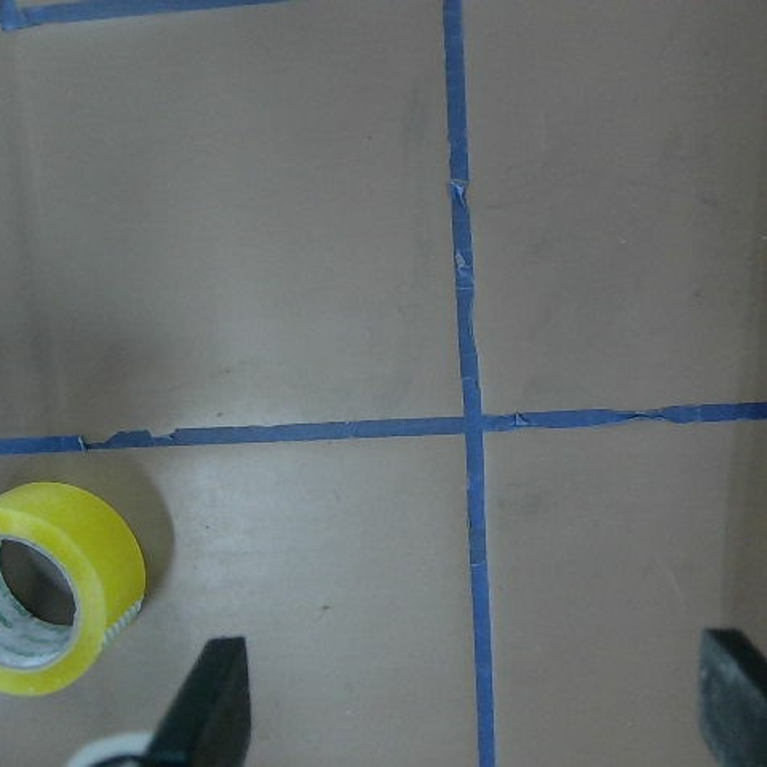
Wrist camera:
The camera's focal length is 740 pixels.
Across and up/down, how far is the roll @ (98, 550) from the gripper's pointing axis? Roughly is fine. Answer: 19 cm left, 6 cm down
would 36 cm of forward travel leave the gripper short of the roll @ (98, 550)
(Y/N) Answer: N
